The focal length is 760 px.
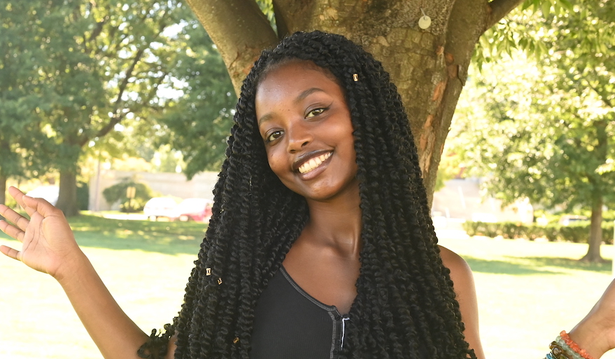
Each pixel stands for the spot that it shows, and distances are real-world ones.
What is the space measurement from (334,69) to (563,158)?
72.9ft

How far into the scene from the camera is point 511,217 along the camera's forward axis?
47.9 m

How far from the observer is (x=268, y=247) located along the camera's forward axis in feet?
7.03

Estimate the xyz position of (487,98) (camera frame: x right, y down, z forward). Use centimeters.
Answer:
(560, -251, 2395)

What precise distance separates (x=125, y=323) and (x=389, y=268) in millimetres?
791

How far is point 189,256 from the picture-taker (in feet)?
65.8

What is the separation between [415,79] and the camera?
312cm

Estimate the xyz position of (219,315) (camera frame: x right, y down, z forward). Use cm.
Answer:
(-24, 37, 203)

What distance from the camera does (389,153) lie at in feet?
7.26

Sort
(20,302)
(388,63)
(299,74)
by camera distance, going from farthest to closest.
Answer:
1. (20,302)
2. (388,63)
3. (299,74)

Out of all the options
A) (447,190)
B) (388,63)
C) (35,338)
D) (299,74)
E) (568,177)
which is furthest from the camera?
(447,190)

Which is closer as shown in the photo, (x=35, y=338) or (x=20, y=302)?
(x=35, y=338)

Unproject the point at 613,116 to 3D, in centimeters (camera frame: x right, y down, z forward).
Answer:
(584, -121, 1485)

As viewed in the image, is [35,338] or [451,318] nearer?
[451,318]

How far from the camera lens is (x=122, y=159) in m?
39.3

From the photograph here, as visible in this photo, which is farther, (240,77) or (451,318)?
(240,77)

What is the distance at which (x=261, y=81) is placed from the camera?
2161mm

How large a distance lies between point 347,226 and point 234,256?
36 cm

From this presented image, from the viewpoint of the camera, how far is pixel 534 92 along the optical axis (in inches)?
771

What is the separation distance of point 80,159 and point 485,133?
14817 millimetres

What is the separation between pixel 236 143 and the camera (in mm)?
2222

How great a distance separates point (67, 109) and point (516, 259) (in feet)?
54.5

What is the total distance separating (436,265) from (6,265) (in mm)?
15906
